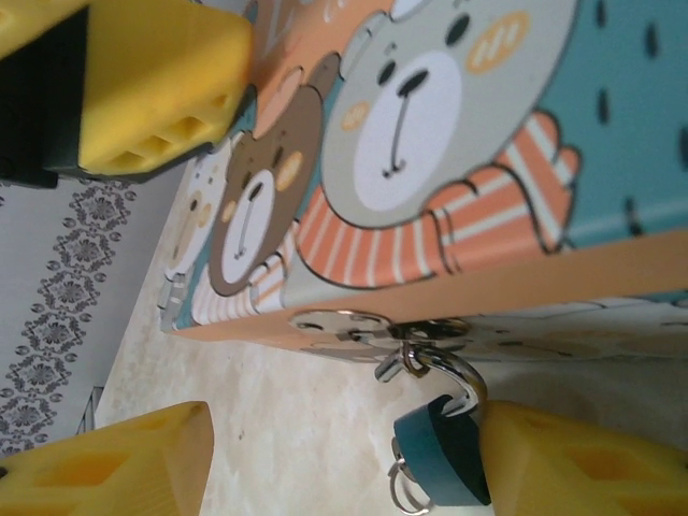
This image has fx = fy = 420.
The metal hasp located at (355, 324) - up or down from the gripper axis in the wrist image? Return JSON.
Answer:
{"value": "up"}
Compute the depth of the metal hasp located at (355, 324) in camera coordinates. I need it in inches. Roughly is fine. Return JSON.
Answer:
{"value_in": 3}
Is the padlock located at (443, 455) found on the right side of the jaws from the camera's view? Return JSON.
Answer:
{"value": true}
